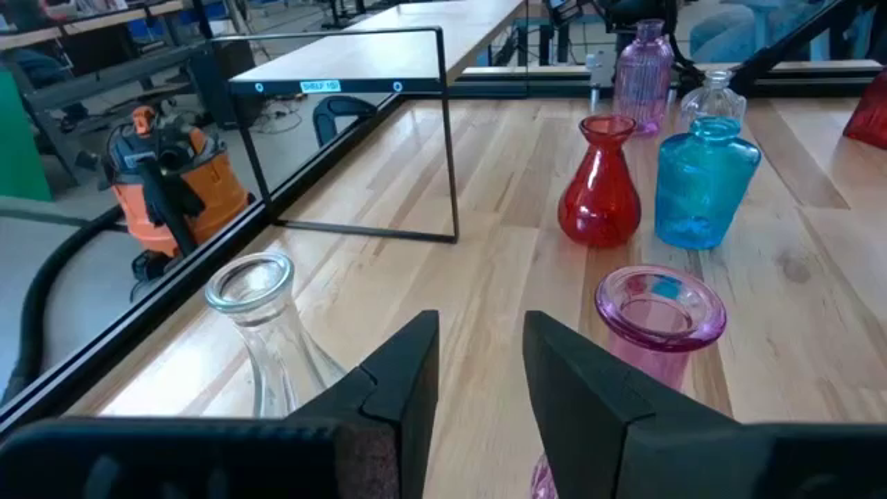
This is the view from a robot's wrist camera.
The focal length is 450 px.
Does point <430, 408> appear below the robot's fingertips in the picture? Yes.
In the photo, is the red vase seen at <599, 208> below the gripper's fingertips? No.
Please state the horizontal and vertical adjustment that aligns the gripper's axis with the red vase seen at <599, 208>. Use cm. It's 11.3 centimeters right and 3.5 centimeters down.
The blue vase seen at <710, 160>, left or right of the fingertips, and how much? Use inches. About 7.3 inches right, I think.
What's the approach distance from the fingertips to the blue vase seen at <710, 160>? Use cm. Something like 23.9 centimeters.
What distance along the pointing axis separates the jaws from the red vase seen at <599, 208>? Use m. Around 0.260 meters forward.
